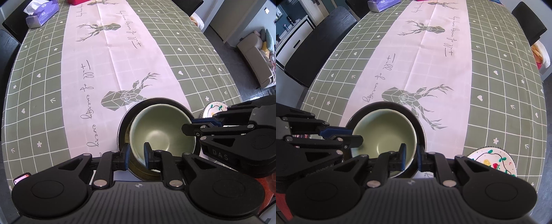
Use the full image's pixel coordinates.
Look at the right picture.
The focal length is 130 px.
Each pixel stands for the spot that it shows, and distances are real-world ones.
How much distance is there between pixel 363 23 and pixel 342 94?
0.393m

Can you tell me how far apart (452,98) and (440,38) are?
21.9 centimetres

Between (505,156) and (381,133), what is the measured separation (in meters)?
0.236

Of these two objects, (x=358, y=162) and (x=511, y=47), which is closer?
(x=358, y=162)

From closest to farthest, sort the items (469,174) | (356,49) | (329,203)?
(329,203)
(469,174)
(356,49)

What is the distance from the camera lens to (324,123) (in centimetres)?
14.1

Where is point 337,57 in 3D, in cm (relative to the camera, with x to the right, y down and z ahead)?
(-28.2, -22.2, 39.0)

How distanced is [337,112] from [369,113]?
0.207 metres

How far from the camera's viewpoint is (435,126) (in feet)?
0.866

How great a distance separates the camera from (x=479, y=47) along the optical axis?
1.072ft

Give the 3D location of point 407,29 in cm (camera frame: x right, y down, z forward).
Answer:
(-1.7, -30.9, 38.8)

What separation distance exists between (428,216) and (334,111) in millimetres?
353

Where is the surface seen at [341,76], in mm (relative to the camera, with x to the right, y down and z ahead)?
(-223, -124, 350)

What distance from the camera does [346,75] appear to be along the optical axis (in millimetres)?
348

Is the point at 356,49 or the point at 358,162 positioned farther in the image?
the point at 356,49

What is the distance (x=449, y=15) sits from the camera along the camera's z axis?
15.95 inches

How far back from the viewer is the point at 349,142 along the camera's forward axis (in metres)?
0.146

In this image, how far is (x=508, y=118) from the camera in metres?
0.246

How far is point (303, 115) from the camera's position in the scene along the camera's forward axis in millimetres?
124

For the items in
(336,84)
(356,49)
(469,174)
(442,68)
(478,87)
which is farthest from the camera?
(356,49)

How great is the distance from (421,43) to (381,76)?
0.164 m

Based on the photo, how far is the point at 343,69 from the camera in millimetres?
359
